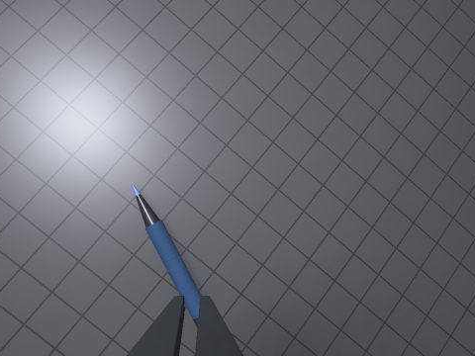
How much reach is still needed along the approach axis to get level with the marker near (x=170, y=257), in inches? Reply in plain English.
Only counting the approach direction, the marker near (x=170, y=257) is forward of the fingertip plane by 6.0 inches.
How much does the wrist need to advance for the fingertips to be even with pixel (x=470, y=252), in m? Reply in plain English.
The gripper's remaining advance to be level with pixel (x=470, y=252) is 0.206 meters.
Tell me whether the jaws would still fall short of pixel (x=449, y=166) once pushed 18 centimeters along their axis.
yes
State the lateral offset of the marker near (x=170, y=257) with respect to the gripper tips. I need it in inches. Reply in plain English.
The arm's lateral step to align the jaws with the marker near (x=170, y=257) is 1.2 inches left.
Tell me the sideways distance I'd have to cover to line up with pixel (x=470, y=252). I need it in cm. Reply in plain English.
Measured left/right from the fingertips, pixel (x=470, y=252) sits 25.5 centimeters right.
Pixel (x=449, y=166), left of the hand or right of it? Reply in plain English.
To line up with pixel (x=449, y=166), the gripper must shift right.
